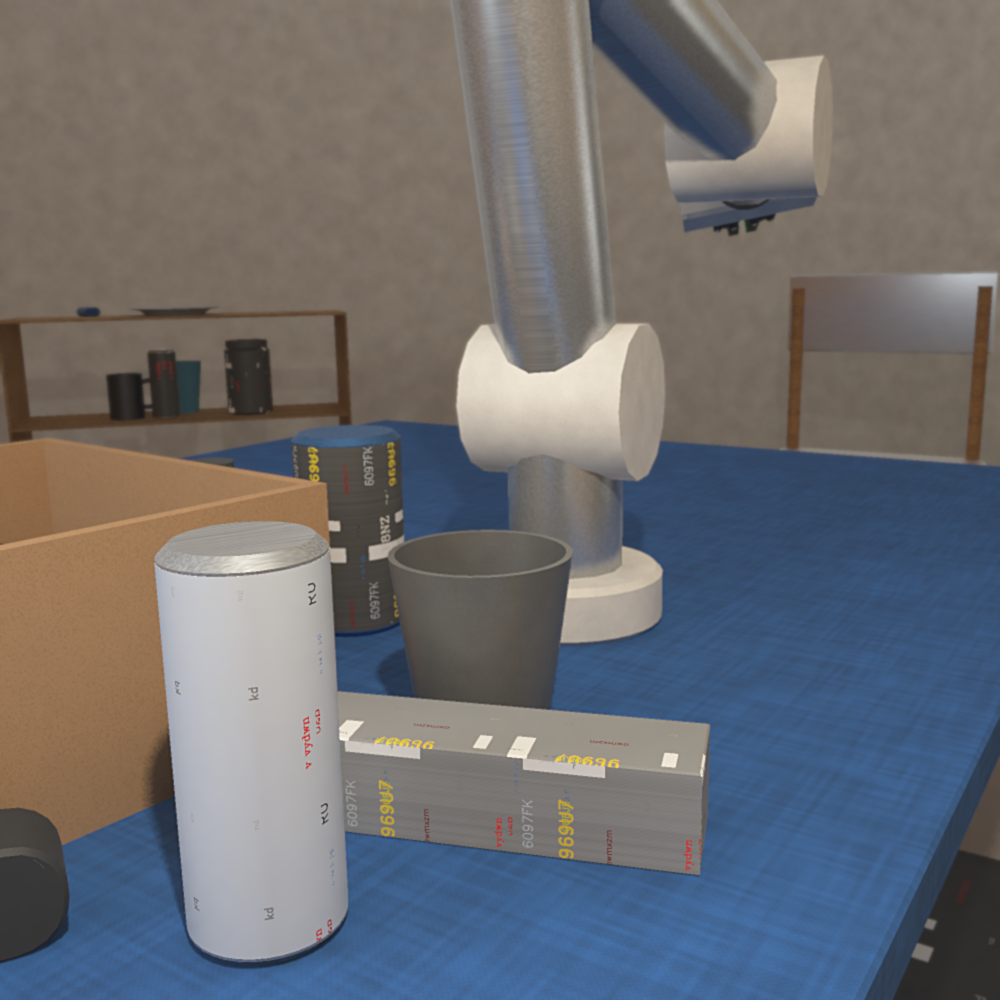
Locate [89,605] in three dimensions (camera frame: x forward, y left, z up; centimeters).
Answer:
(40.2, 15.8, -4.1)

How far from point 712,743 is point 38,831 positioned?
28.6 centimetres

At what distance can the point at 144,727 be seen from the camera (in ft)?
1.400

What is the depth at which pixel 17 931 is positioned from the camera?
334 millimetres

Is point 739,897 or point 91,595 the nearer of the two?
point 739,897

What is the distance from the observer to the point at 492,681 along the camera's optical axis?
450 mm

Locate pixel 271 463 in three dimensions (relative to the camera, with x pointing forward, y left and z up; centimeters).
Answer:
(125.5, 27.4, 4.4)

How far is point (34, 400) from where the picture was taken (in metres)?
3.230

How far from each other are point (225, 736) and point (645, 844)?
0.524ft

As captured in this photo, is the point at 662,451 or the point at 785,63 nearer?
the point at 785,63

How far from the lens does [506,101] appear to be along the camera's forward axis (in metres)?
0.533

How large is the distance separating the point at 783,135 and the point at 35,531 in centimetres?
54.5

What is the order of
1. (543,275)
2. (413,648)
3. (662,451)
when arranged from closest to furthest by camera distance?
(413,648)
(543,275)
(662,451)

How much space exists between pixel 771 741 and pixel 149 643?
27.9 centimetres

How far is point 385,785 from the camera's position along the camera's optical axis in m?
0.401

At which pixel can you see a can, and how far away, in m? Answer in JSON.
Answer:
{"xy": [358, 518], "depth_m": 0.618}

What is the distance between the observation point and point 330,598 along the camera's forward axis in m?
0.329

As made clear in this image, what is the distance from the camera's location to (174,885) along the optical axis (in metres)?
0.376
